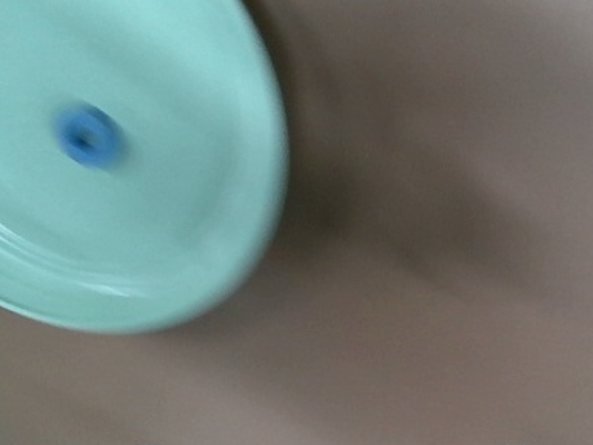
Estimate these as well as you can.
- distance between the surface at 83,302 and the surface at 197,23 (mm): 141
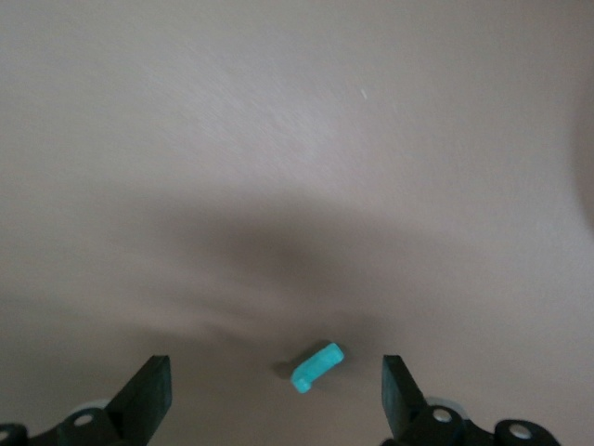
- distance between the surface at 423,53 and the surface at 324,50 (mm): 53
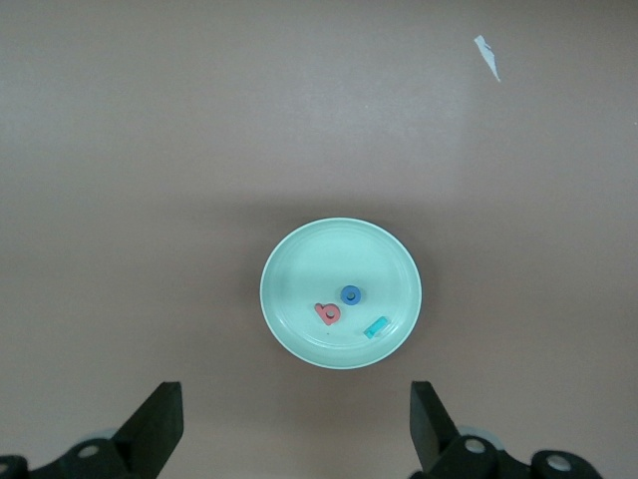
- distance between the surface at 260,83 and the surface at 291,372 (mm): 374
